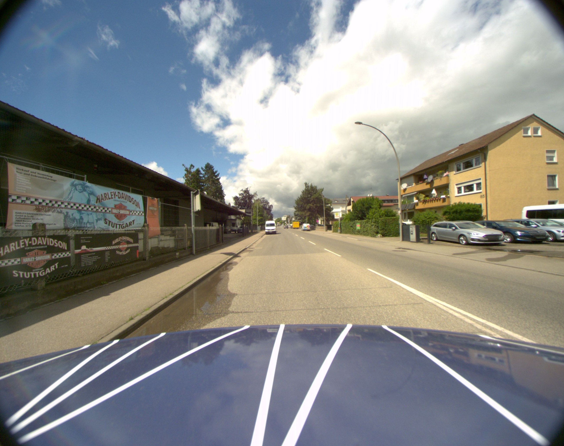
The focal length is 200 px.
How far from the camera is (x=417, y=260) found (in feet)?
29.0

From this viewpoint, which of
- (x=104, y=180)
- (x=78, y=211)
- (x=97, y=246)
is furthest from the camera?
(x=104, y=180)

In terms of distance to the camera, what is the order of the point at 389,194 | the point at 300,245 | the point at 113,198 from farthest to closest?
the point at 389,194 > the point at 300,245 > the point at 113,198

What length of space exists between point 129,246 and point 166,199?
11.4 metres

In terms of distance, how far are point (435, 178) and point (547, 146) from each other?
377 inches

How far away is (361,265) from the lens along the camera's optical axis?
769 centimetres

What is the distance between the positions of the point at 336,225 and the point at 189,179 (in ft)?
157

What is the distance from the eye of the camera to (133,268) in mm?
6297

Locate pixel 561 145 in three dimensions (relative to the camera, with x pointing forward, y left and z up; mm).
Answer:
(20915, -29586, 8114)

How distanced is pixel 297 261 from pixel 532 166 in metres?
29.0

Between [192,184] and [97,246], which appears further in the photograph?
[192,184]

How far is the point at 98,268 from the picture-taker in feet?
16.2

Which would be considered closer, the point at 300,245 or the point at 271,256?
the point at 271,256

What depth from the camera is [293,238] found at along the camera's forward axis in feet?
76.2

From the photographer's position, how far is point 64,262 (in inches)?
164

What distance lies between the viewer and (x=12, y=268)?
334 centimetres

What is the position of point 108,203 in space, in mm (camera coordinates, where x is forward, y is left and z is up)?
(6530, 5669, 648)

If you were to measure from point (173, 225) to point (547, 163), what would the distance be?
38.9 metres

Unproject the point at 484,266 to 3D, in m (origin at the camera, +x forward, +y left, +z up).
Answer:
(7.51, -7.74, -1.66)

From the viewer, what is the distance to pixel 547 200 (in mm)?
20742

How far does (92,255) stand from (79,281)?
49.7 inches

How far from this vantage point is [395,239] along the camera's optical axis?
17676 mm

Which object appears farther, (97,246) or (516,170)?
(516,170)
